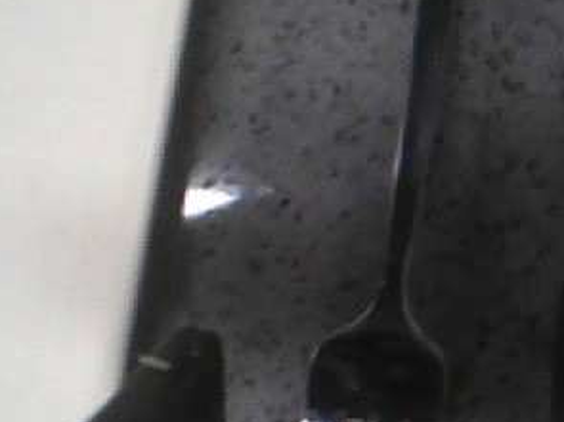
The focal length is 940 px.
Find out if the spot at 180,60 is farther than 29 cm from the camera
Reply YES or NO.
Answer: NO
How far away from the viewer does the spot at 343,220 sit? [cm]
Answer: 17.4 cm
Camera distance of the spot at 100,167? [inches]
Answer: 6.9 in
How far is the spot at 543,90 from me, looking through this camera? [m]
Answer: 0.166 m
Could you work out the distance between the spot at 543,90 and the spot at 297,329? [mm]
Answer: 63 mm
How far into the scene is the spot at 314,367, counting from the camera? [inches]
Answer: 6.9 in
